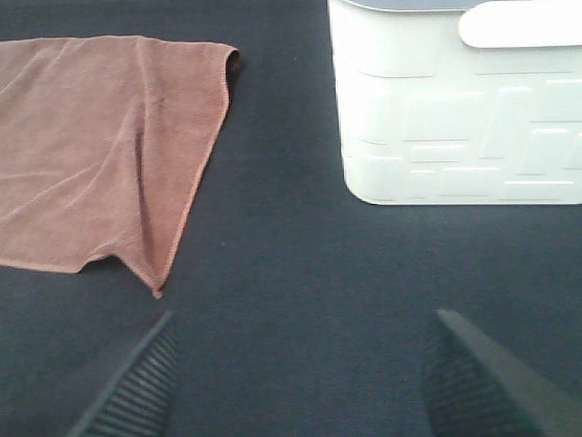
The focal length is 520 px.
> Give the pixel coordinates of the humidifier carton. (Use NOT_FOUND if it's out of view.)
NOT_FOUND
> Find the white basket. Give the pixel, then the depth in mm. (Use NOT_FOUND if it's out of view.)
column 476, row 106, 344 mm
